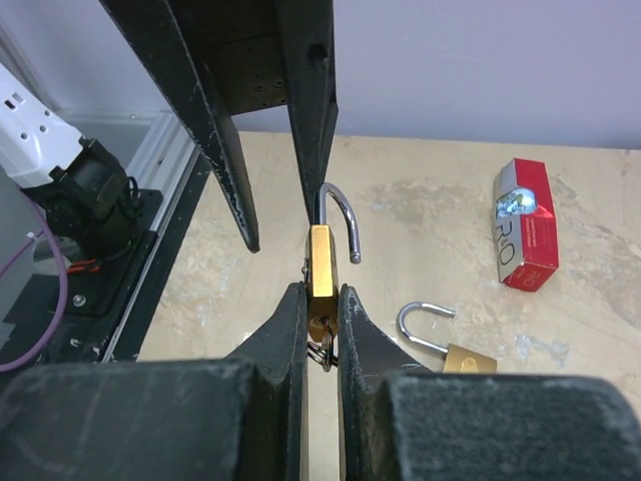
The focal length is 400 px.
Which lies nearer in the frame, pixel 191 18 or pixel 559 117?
pixel 191 18

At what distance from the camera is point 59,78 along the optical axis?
65.2 cm

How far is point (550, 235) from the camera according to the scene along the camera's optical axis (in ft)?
1.50

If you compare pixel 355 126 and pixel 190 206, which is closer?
pixel 190 206

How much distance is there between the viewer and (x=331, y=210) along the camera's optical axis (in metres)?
0.55

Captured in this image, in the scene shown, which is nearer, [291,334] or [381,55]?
[291,334]

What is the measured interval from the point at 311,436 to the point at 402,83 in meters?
0.50

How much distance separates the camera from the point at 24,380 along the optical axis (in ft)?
0.11

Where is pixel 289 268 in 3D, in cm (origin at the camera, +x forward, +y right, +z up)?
(49.1, -4.8, -2.7)

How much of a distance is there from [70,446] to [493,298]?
1.581ft

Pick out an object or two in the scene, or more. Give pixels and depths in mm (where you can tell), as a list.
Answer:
- ring (318, 352)
- red box (528, 225): 469 mm
- brass padlock (321, 263): 138 mm

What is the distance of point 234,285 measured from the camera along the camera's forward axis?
0.48 meters

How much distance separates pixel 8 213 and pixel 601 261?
79.6 cm

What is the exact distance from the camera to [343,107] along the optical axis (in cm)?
64.0

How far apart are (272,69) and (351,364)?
5.62 inches

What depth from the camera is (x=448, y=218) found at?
1.754ft

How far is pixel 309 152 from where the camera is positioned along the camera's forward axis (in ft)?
0.55

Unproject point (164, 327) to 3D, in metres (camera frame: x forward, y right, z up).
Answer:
(0.446, -0.186, -0.092)
